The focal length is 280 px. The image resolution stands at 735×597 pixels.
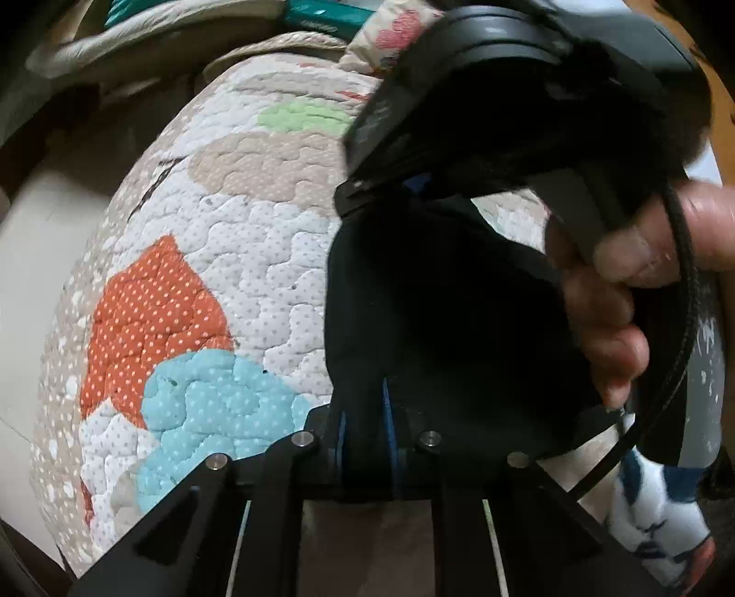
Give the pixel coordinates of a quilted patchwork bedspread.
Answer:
(220, 256)

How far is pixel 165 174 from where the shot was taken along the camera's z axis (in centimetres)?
14.2

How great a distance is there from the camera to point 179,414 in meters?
0.092

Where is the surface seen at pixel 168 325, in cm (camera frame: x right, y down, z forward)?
(-9.1, 0.8, 10.6)

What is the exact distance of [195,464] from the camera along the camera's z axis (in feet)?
0.281

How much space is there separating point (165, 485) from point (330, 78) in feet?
1.355

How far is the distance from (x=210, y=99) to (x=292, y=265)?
23.1 centimetres

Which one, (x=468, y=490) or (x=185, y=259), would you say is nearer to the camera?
(x=468, y=490)

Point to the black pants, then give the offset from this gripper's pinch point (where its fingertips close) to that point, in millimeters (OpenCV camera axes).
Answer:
(437, 312), offset (41, -33, 30)

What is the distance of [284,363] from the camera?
4.73 inches

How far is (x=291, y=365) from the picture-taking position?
0.121m

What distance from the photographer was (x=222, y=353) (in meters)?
0.111

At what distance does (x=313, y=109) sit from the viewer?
0.724 feet

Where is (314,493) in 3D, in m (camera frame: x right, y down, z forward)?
(-0.015, 0.051, 0.066)

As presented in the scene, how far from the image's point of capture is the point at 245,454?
0.316 feet

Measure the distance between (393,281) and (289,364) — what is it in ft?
0.243

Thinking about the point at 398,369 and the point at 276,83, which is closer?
the point at 398,369

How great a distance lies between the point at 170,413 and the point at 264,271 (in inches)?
3.26

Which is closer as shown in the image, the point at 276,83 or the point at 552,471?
the point at 552,471

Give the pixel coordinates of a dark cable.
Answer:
(692, 323)
